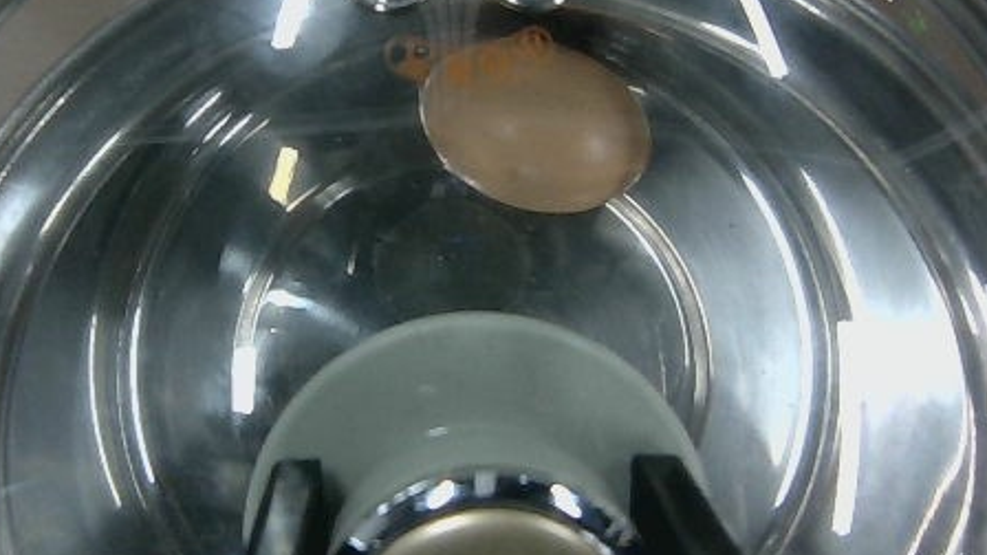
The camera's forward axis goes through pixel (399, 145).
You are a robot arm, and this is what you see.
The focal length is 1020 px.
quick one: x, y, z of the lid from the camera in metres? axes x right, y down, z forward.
(-0.004, -0.021, 0.238)
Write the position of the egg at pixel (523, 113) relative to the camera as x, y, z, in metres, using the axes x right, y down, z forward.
(0.030, -0.008, 0.250)
